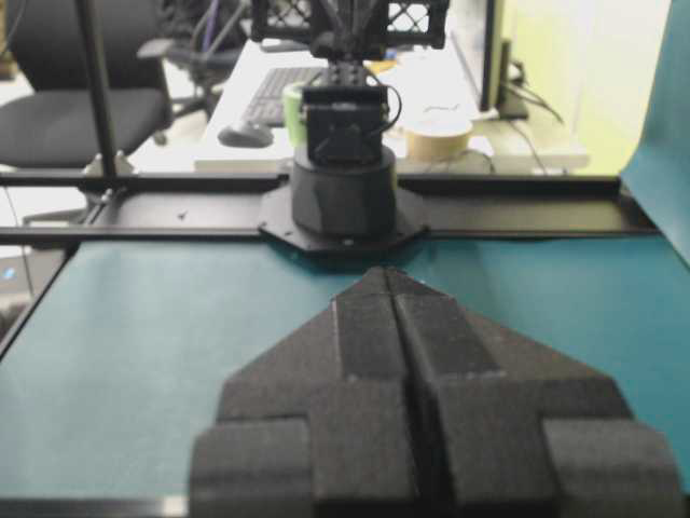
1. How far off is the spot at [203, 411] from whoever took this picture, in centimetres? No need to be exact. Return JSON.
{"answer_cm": 57}
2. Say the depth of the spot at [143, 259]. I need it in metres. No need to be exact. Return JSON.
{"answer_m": 0.78}
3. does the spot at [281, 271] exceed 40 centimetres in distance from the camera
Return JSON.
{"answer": true}
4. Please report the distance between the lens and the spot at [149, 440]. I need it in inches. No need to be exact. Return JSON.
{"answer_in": 21}
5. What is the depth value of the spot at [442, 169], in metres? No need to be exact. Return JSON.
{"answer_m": 1.03}
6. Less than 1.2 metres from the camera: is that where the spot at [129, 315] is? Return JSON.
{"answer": true}
